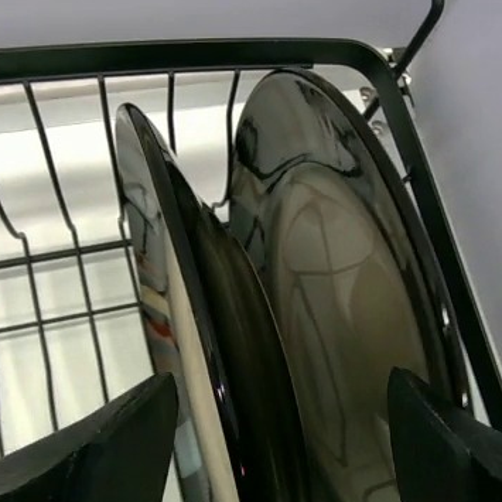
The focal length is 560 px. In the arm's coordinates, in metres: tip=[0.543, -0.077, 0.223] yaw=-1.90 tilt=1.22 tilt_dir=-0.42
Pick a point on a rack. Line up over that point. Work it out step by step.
Rack: pixel (4, 276)
Where the gripper would land: (217, 450)
Gap right in the picture ~ -0.127 m
Gap up in the picture ~ 0.095 m
Picture right, in the arm's axes = (cos(yaw), sin(yaw)) = (cos(-1.90), sin(-1.90)) = (-0.323, -0.946)
Picture up, in the arm's axes = (-sin(yaw), cos(yaw)) = (0.946, -0.323)
Move = gap right * picture right + gap up * picture up = -0.127 * (-0.323, -0.946) + 0.095 * (0.946, -0.323) = (0.131, 0.089) m
Goal = tip + move = (0.543, -0.077) + (0.131, 0.089) = (0.674, 0.012) m
Distance to move = sqrt(0.131**2 + 0.089**2) = 0.158 m
Lined up already (within 0.02 m)? 0.158 >= 0.02, so no
